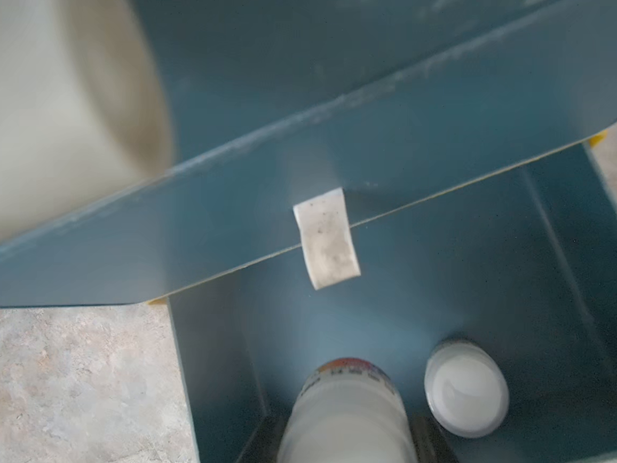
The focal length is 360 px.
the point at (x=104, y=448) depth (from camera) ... 25 centimeters.
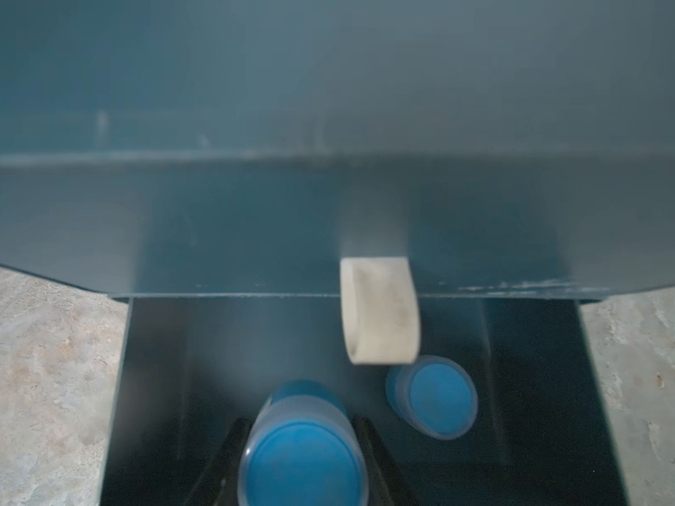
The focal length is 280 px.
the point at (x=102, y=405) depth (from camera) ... 21 centimeters.
